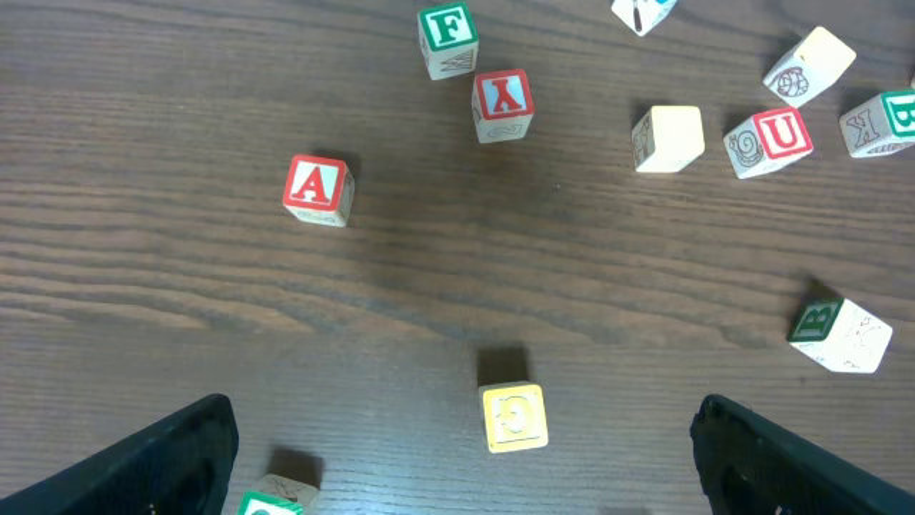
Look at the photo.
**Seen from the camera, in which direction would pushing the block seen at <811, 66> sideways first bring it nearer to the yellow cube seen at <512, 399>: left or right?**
Left.

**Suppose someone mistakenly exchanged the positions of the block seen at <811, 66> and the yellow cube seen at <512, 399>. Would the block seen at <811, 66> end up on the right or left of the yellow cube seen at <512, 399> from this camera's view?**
Left.

